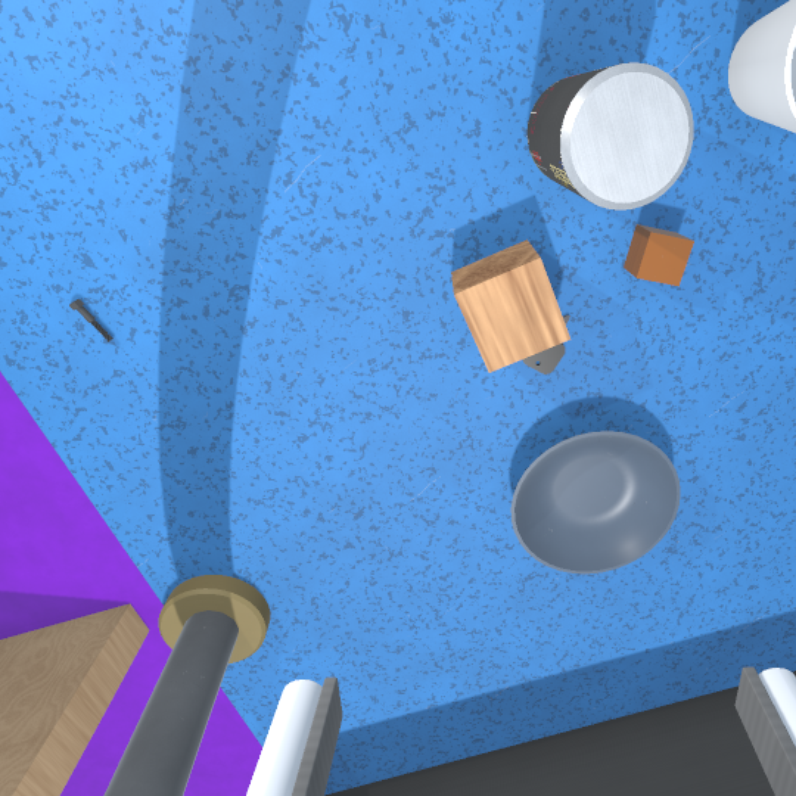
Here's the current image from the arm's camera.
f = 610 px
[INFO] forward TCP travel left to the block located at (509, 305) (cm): 29.0
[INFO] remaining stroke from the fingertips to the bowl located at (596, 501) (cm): 35.7
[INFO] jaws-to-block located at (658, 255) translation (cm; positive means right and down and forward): +10.9, -2.8, +32.4
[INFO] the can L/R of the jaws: right
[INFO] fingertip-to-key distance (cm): 35.6
